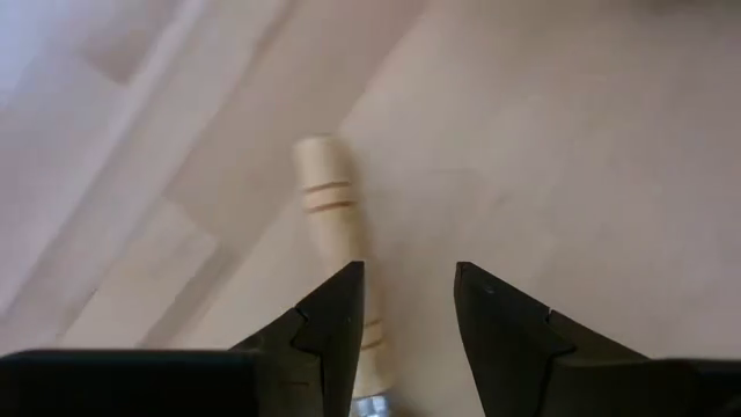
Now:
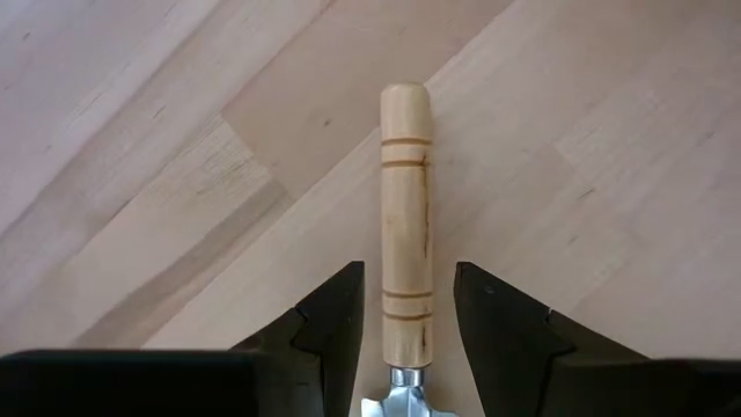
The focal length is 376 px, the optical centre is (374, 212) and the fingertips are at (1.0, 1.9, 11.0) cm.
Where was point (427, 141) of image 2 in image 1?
[349, 183]
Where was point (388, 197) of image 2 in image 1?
[319, 238]
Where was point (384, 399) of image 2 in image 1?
out of view
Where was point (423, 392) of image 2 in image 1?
[391, 415]
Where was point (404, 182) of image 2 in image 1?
[332, 222]
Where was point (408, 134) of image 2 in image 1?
[329, 180]
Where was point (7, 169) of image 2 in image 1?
out of view
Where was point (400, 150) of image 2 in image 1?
[324, 194]
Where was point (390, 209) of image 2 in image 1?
[323, 248]
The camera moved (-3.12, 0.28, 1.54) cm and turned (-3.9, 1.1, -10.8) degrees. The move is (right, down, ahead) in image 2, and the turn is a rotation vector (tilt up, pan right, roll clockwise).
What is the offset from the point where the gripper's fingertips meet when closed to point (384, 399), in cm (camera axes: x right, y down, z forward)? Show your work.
Match in image 1: out of view, so can't triangulate
Depth ≈ 13.0 cm
Right of the camera = (x - centre x) * depth / focal length = (384 - 374) * 13.0 / 376 = 0.3 cm
Down from the camera = (y - centre y) * depth / focal length = (399 - 212) * 13.0 / 376 = 6.5 cm
Offset = (right, down, depth) - fingertips = (0.3, 6.5, 13.0) - (1.0, 1.9, 11.0) = (-0.7, 4.6, 2.0) cm
If I closed now, would that point be between the fingertips? no
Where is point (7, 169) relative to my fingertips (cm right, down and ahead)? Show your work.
Match in image 1: out of view, so can't triangulate
Depth ≈ 15.7 cm
Right of the camera ≈ -15.5 cm
Down from the camera ≈ -1.8 cm
Offset = (right, down, depth) - fingertips = (-15.5, -1.8, 15.7) - (1.0, 1.9, 11.0) = (-16.5, -3.7, 4.7) cm
If I closed now, would that point be between the fingertips? no
